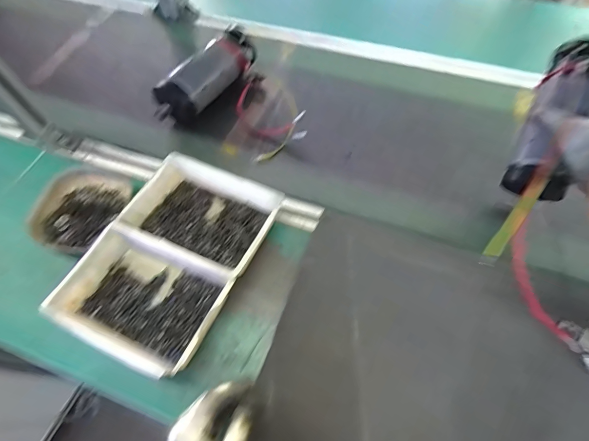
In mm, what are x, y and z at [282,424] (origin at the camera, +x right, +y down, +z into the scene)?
(-14, 244, 377)

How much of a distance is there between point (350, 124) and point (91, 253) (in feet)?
1.563

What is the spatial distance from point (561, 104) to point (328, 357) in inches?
17.27

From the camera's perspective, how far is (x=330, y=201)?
0.525 metres

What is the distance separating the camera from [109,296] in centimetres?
45.5

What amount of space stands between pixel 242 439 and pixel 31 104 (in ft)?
1.976

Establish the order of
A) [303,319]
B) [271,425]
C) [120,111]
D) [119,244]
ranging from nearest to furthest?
[271,425] < [303,319] < [119,244] < [120,111]

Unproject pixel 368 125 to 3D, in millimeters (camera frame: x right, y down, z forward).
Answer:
(140, -179, 615)

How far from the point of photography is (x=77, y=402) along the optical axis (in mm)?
971

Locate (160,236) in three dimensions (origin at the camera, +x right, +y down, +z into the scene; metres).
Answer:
(-0.199, 0.024, 0.484)

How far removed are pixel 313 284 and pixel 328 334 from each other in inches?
2.76

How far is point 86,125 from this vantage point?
0.622m

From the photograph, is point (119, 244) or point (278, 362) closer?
point (278, 362)

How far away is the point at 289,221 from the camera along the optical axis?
1.661ft

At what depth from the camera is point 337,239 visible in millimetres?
461

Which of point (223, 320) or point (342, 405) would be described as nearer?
point (342, 405)

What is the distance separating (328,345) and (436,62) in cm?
63.6

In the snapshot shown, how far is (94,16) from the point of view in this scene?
33.89 inches

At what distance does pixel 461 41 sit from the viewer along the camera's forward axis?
929mm

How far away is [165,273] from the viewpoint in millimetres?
475

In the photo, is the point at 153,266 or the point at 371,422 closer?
the point at 371,422

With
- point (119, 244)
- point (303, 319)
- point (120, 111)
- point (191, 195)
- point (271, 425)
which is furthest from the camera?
point (120, 111)

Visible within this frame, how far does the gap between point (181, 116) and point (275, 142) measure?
183 mm
